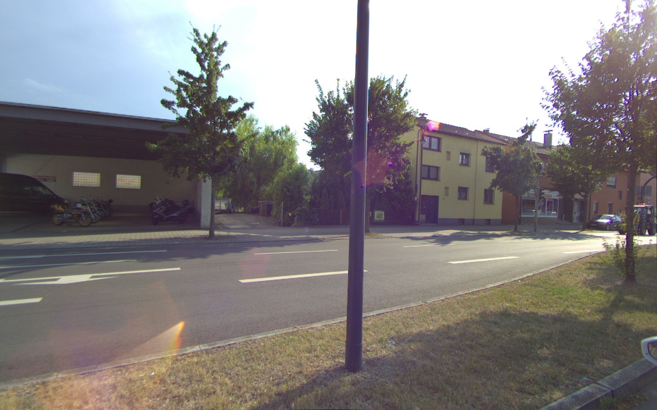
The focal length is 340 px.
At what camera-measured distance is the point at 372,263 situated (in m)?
8.59

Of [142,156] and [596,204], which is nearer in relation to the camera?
[142,156]

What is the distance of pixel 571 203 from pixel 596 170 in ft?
122

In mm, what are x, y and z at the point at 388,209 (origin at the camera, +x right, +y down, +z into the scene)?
(4173, 135, 24651)

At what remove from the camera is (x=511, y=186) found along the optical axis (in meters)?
23.9

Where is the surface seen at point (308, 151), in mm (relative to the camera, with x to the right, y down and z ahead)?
(-1094, -2670, 16654)

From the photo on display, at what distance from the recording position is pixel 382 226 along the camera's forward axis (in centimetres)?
2185

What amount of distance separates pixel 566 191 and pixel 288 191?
25808 mm

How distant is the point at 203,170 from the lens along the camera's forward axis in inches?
560

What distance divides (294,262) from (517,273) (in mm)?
5094

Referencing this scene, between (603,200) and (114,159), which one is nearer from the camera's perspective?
(114,159)

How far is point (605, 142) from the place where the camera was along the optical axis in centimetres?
641

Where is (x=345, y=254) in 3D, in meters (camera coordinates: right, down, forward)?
(0.46, 1.37, 10.32)

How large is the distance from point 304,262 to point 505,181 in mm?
20163

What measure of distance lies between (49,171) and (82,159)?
106 inches

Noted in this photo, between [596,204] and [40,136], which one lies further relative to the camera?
[596,204]

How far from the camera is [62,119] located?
566 inches

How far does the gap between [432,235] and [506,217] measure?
19950mm

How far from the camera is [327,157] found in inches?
657

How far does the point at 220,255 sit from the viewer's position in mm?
9395

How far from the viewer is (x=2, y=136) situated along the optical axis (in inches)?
757

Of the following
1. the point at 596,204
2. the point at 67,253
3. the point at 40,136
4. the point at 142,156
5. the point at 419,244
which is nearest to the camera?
the point at 67,253

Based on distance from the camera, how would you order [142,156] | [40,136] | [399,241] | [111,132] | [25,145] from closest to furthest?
[399,241]
[111,132]
[40,136]
[25,145]
[142,156]
